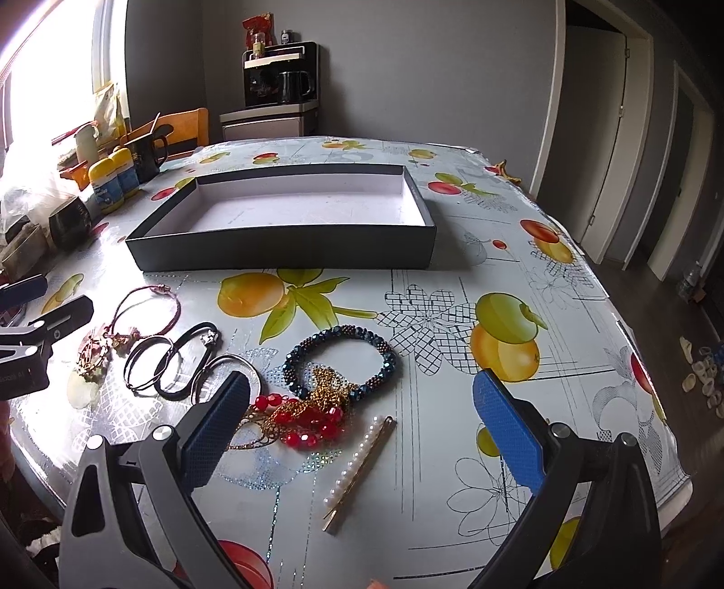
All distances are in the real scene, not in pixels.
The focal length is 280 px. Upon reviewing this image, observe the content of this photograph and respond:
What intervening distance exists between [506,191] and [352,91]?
1184 millimetres

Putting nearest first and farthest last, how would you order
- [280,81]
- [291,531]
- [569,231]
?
[291,531] < [280,81] < [569,231]

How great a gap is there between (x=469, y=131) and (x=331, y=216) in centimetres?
138.5

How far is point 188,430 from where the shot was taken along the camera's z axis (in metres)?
0.07

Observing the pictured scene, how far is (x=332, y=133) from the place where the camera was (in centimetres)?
132.0

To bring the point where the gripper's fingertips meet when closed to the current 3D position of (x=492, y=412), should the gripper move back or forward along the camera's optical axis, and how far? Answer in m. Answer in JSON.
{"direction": "back", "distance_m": 0.040}

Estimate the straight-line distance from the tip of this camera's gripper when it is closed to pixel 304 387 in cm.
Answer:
4.2

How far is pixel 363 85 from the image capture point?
3.691ft

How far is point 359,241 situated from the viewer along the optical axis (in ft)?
0.69

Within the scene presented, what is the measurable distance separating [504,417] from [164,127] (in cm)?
109.5

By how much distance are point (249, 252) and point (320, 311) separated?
0.271 ft

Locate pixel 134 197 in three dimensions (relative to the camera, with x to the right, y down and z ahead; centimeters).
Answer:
(-46.7, -20.8, 41.0)

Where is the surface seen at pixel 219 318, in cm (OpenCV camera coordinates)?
(-10.3, 1.6, 18.8)

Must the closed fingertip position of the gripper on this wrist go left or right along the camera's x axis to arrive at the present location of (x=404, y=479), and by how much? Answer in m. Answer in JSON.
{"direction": "right", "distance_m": 0.021}

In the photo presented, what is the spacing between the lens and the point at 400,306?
0.20 meters

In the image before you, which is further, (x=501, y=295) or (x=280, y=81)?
(x=280, y=81)

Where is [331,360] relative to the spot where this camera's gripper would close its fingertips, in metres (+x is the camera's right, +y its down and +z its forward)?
(-0.018, 0.002, 0.037)

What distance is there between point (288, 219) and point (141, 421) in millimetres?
243

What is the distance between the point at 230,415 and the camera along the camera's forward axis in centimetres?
8.6

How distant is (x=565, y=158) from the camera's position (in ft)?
4.63

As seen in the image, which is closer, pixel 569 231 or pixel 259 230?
pixel 259 230

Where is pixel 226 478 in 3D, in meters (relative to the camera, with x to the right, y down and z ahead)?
(-0.067, 0.091, 0.107)

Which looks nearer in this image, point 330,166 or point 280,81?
point 330,166

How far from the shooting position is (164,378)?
146 millimetres

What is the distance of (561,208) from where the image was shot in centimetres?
170.3

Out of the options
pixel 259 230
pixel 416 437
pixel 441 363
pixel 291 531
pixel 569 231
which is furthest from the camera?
pixel 569 231

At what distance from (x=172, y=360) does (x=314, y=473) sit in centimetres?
12.2
